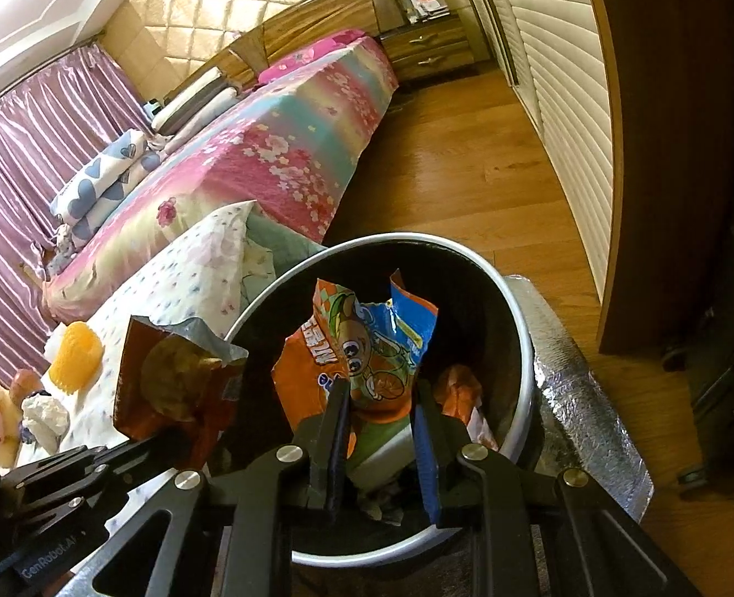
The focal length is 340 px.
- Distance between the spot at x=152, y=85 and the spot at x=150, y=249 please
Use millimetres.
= 2995
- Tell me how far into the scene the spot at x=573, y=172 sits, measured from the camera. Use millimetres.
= 669
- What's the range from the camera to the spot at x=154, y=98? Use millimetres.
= 2442
